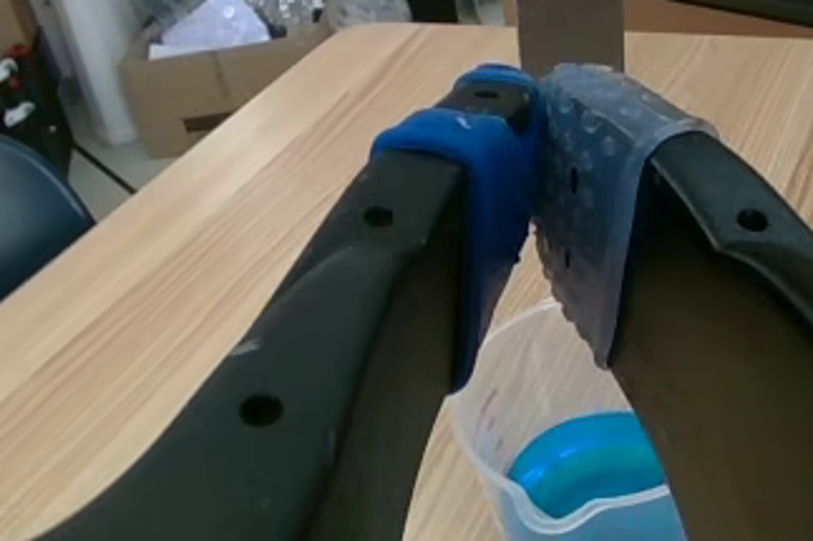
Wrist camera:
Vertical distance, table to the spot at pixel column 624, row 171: 25.6 centimetres
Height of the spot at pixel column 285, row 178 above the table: 0.0 centimetres
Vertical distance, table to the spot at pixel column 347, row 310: 26.5 centimetres
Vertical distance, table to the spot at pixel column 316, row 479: 26.6 centimetres
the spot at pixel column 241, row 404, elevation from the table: 26.7 centimetres
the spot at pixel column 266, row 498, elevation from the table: 26.7 centimetres
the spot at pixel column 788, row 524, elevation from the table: 24.3 centimetres
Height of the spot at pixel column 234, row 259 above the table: 0.0 centimetres
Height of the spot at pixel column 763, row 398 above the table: 25.0 centimetres
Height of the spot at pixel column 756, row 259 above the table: 25.9 centimetres
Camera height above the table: 31.6 centimetres
